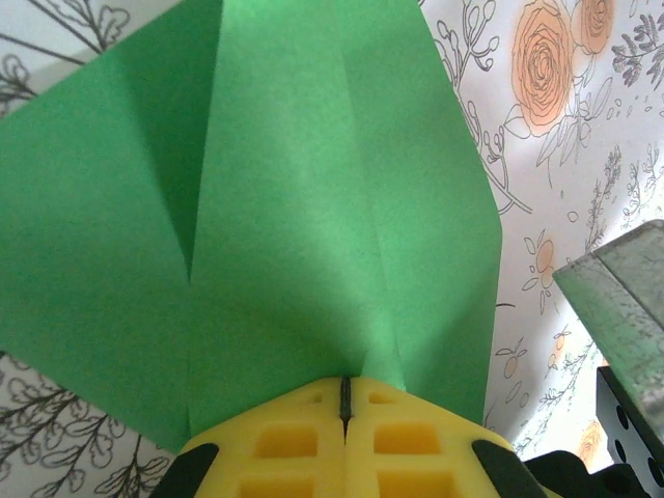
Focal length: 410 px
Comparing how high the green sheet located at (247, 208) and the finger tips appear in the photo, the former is higher.
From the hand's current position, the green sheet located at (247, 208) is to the left.
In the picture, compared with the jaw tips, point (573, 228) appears higher.
